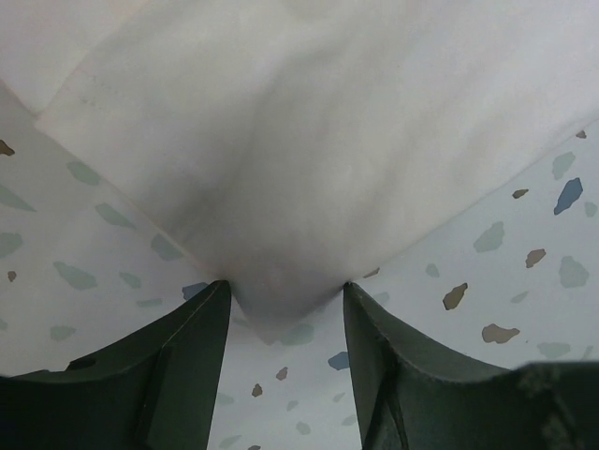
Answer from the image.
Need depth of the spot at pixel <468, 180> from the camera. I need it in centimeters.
~13.9 centimeters
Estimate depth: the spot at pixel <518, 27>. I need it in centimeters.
~11.8 centimeters
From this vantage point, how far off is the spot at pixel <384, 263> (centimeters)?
~15.4 centimeters
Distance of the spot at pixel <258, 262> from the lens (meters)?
~0.147 meters
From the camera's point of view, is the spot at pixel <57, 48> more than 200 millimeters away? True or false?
false
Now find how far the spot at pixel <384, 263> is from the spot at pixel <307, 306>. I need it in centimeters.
~3.8 centimeters
